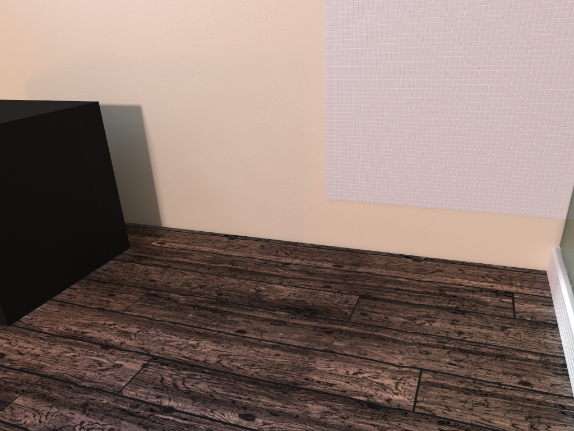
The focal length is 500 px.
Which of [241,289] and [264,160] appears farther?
[264,160]

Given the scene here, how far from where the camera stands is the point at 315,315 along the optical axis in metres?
2.00

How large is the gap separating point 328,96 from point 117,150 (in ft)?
4.19

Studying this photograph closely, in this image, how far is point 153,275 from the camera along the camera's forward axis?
7.75 feet

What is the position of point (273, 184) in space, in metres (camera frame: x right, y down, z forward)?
(-0.07, -0.26, 2.55)

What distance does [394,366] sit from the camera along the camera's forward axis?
1.70 m

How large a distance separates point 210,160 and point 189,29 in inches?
25.2

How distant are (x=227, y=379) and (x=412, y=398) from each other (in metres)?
0.61

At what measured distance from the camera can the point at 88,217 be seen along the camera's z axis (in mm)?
2341

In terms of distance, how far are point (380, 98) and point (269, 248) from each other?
0.94 m

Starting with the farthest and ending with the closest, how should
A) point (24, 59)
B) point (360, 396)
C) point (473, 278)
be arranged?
point (24, 59)
point (473, 278)
point (360, 396)

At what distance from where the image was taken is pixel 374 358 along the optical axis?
173cm

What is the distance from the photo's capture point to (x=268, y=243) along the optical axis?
2660 millimetres

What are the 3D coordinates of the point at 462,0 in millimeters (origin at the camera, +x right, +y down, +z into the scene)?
(682, -912, 1929)

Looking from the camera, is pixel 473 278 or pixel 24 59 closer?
pixel 473 278

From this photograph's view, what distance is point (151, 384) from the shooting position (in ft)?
5.44

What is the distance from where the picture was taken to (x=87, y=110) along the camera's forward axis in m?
2.26

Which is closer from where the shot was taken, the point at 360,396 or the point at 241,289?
the point at 360,396

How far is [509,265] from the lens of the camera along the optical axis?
2316 millimetres

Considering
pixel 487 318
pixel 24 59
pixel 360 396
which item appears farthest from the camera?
pixel 24 59

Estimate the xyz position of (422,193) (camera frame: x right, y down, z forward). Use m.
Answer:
(0.63, -0.19, 2.30)

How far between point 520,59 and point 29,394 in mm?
2153

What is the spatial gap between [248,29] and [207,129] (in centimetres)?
54
